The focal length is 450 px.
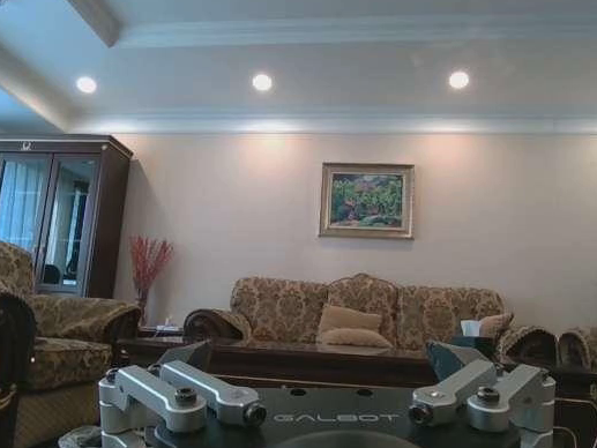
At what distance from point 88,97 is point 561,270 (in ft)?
14.332

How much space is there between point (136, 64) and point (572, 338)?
3545 mm

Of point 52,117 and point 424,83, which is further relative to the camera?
point 52,117

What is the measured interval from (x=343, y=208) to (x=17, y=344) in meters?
2.729

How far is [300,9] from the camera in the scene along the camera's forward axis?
305.2 centimetres

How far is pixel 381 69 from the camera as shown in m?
3.477

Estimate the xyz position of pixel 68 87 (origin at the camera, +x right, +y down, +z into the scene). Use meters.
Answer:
(-2.030, -1.209, 4.024)

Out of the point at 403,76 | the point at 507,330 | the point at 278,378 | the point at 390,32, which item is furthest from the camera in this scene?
the point at 403,76

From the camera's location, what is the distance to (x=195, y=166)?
4.175 metres

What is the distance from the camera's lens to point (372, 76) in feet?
11.734

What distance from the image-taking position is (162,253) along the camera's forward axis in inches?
155.20

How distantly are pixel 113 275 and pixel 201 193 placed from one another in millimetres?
1063

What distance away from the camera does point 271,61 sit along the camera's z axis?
11.342 feet

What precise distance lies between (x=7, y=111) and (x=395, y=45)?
3.412m

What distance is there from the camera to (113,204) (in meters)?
3.971

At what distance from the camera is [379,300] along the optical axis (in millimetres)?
3418

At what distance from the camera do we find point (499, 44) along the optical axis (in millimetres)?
3082

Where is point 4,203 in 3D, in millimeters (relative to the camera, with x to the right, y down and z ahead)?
(-2562, -175, 3909)

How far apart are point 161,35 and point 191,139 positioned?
1.103 meters

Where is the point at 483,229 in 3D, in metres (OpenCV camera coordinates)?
(1.526, 0.045, 3.723)

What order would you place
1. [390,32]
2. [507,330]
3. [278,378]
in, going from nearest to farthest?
1. [278,378]
2. [507,330]
3. [390,32]

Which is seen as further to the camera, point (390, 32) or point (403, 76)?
point (403, 76)

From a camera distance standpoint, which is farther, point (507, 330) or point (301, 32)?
point (301, 32)
